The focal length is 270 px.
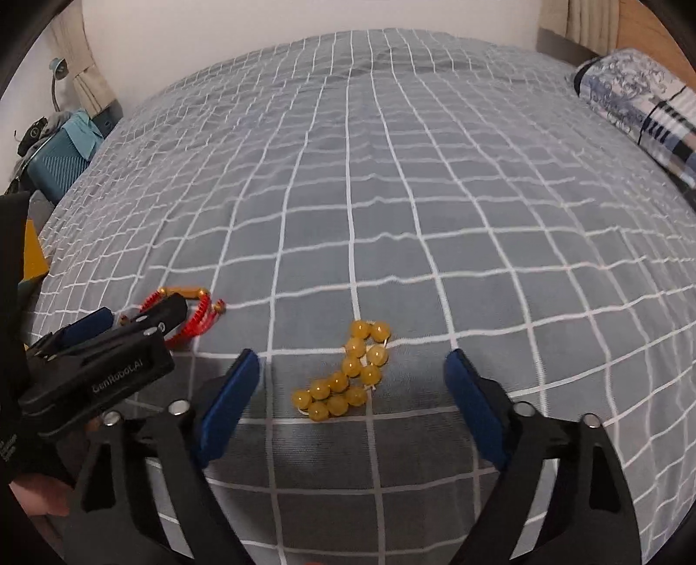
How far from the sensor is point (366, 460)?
0.103 metres

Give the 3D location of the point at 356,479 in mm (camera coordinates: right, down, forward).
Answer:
(0, 89, 98)

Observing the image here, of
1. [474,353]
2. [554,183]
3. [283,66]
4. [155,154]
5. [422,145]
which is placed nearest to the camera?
[474,353]

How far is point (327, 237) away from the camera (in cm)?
18.0

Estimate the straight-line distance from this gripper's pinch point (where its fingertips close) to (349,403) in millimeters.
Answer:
24

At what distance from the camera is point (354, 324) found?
0.138 m

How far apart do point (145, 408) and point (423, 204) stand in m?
0.243

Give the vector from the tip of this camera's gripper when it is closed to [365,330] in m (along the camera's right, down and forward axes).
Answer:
(0.004, -0.012, 0.006)

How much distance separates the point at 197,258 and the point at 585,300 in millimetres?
283

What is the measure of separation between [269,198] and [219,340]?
12.9 centimetres

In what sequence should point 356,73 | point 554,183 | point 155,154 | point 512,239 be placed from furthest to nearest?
point 356,73 > point 155,154 > point 554,183 > point 512,239

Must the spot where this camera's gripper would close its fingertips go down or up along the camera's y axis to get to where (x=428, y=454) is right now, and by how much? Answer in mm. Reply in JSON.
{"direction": "down", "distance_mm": 41}

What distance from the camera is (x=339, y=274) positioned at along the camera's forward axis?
0.161 metres

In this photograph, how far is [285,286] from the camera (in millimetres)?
161

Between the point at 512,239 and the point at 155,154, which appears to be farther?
the point at 155,154

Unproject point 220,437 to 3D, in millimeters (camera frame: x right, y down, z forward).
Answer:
(-42, 48, 65)

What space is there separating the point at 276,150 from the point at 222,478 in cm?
31.8

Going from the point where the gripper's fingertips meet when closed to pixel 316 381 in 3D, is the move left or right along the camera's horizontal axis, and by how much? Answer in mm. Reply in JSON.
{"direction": "left", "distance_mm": 20}

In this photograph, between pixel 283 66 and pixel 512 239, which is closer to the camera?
pixel 512 239

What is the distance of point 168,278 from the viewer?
17.6cm

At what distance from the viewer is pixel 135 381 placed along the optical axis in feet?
0.279

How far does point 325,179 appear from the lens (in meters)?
0.223

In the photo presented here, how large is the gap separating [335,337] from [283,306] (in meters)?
0.038

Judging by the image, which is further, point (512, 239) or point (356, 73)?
point (356, 73)

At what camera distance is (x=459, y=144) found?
255 millimetres

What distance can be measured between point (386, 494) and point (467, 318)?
0.323 feet

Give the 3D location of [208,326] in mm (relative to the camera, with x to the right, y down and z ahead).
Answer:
(-91, 27, 147)
